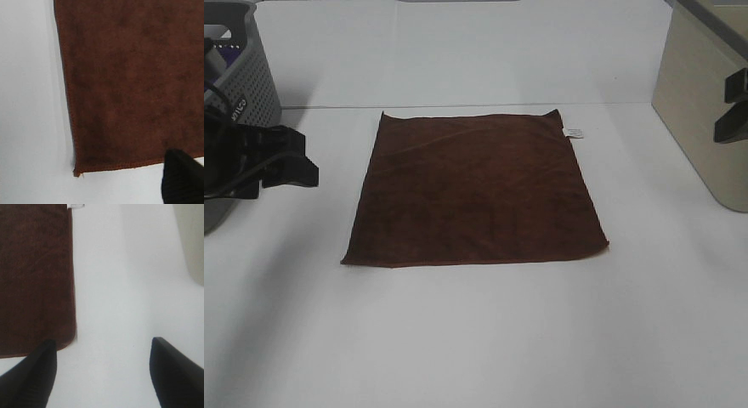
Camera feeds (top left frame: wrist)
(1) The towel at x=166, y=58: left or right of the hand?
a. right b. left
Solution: a.
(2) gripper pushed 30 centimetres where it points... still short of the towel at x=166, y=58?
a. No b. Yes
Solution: a.
